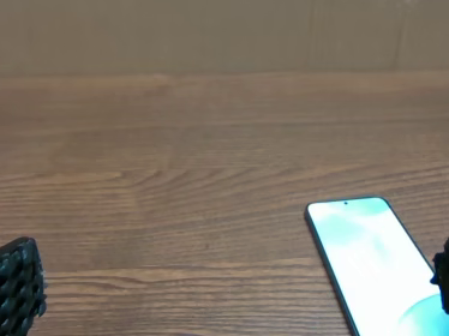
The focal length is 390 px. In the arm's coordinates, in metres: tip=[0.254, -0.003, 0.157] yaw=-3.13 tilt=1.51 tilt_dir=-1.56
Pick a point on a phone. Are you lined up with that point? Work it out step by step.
Phone: at (376, 263)
Going straight down, the gripper lands: below the image
Gap right in the image ≈ 0.115 m
Gap up in the image ≈ 0.137 m
Image right, in the arm's axes = (cos(yaw), sin(yaw)) = (cos(-3.13), sin(-3.13)) = (-1.000, -0.012)
Image up, in the arm's axes = (-sin(yaw), cos(yaw)) = (0.012, -1.000)
Move = gap right × image right + gap up × image up = 0.115 × (-1.000, -0.012) + 0.137 × (0.012, -1.000) = (-0.113, -0.138) m
Goal = tip + move = (0.254, -0.003) + (-0.113, -0.138) = (0.141, -0.141) m
Length of the move = √((-0.113)² + (-0.138)²) = 0.178 m
Lined up (within 0.02 m)? 0.178 ≥ 0.02, so no
